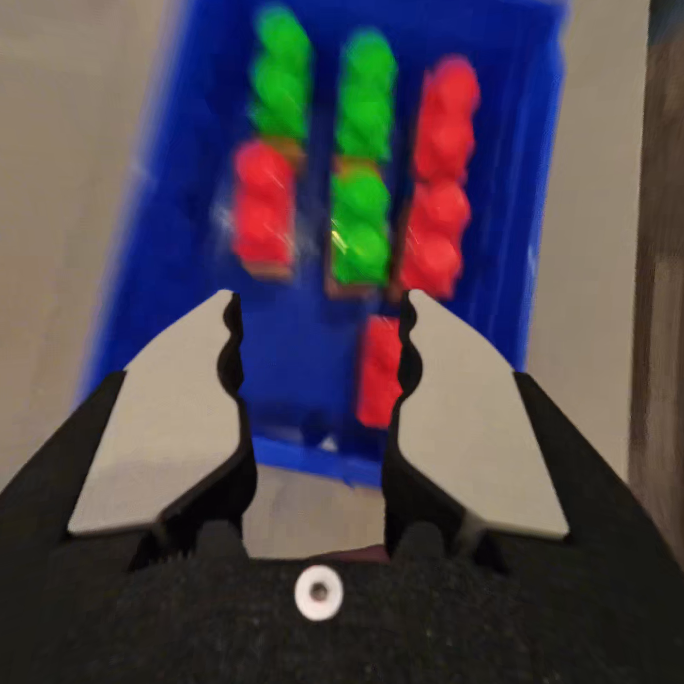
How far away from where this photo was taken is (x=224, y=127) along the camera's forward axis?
0.273m

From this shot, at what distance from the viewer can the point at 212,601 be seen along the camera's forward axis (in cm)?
4.9

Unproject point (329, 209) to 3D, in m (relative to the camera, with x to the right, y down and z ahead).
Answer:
(-0.012, -0.106, 0.302)

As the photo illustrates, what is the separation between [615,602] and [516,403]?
0.121 ft

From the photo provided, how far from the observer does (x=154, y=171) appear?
0.193m

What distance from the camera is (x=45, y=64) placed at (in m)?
0.282

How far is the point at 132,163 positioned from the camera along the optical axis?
287 mm

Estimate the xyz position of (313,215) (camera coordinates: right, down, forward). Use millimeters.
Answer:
(-24, -101, 300)

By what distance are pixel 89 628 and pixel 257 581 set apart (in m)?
0.020

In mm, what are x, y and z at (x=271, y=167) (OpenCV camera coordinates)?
(-43, -102, 219)

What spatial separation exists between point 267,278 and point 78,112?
19.7cm

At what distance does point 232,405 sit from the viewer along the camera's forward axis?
0.266ft

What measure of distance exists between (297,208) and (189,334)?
225 millimetres

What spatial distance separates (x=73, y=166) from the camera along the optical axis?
28.2 cm

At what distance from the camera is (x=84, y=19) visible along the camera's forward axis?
28.6 cm

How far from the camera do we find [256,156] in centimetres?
22.0

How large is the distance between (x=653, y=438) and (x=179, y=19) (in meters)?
1.330
